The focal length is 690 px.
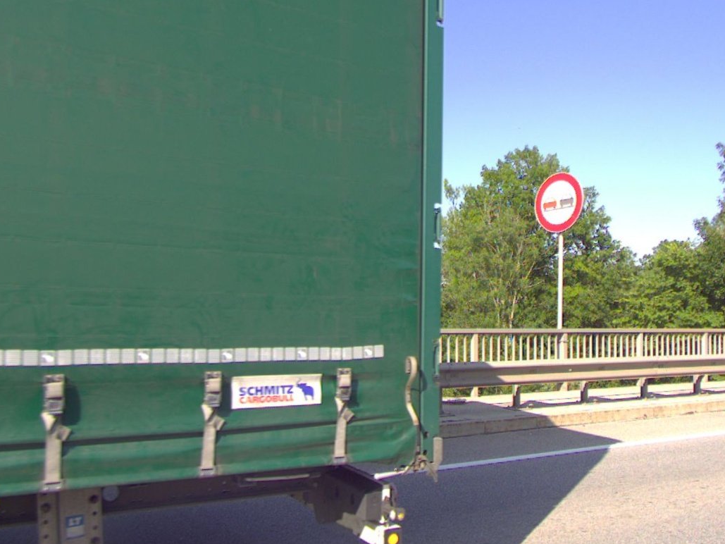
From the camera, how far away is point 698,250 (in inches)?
1668

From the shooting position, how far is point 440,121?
3.21 m

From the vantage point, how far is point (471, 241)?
3.31 m

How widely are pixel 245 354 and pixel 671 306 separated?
143 ft

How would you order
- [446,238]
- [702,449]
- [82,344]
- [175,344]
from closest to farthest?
1. [82,344]
2. [175,344]
3. [446,238]
4. [702,449]

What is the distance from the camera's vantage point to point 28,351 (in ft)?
7.45

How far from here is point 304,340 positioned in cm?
283

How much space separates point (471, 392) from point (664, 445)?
527 centimetres

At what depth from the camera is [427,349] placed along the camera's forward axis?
321 cm

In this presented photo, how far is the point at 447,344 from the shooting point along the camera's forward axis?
314cm

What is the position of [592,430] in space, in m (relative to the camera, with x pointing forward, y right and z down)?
(8.20, 2.74, 1.81)

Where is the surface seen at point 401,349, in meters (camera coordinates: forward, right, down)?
(3.11, 0.18, 0.34)

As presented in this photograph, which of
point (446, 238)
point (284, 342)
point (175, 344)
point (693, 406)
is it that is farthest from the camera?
point (693, 406)

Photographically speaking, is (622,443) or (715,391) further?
(715,391)

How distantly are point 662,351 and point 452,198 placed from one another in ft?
27.9

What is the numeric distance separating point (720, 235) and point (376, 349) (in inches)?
1758

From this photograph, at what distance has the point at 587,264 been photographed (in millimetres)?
63412

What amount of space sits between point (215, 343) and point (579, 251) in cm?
6385

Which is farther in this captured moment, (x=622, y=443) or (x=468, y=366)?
(x=622, y=443)

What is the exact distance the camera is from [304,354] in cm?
286

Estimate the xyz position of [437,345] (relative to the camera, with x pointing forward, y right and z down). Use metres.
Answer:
(3.22, 0.35, 0.33)

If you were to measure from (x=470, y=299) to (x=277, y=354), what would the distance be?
1033 millimetres

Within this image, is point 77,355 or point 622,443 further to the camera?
point 622,443
